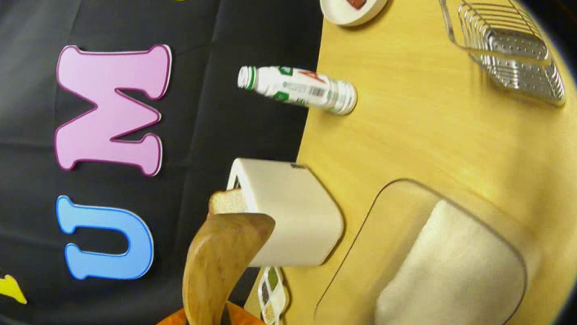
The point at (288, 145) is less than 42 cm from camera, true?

no

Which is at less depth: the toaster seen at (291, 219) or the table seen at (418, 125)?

the table

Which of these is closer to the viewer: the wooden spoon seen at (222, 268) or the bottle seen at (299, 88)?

the wooden spoon

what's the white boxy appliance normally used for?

toasting bread

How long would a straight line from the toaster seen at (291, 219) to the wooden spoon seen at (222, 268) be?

28.5 cm

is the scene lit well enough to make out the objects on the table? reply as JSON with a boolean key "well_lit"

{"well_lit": true}

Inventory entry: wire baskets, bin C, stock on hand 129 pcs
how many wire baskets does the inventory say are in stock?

129 pcs

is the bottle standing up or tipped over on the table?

standing up

